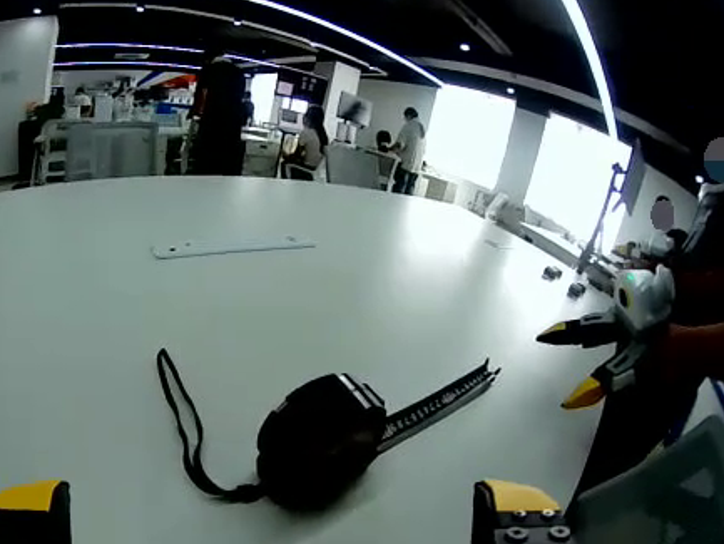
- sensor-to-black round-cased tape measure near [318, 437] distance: 18.2 cm
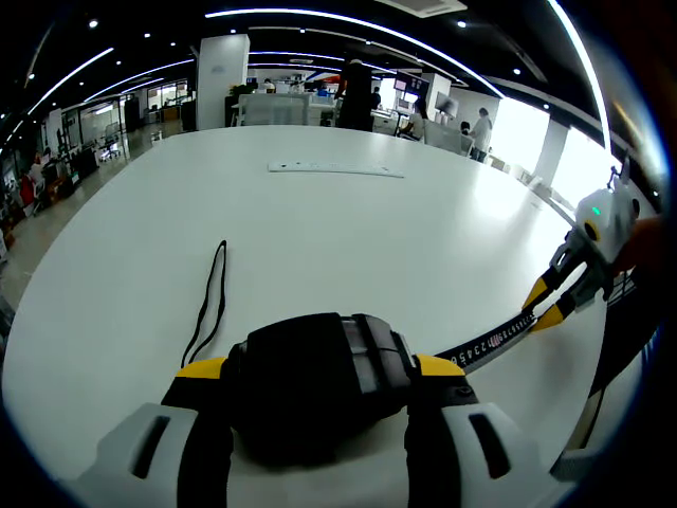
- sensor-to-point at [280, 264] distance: 21.0 cm
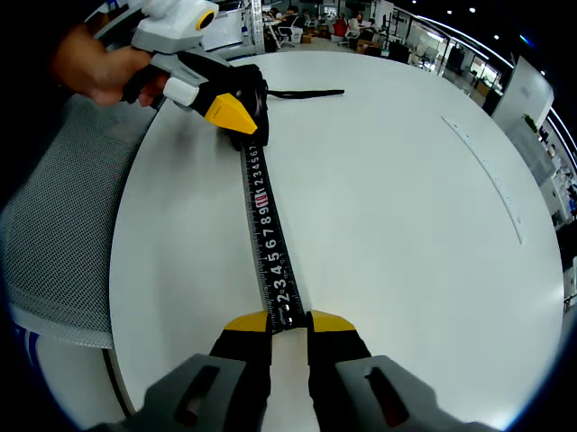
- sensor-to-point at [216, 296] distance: 13.0 cm
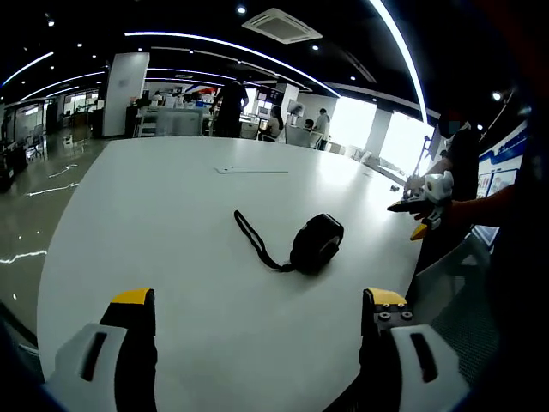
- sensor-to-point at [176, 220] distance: 30.2 cm
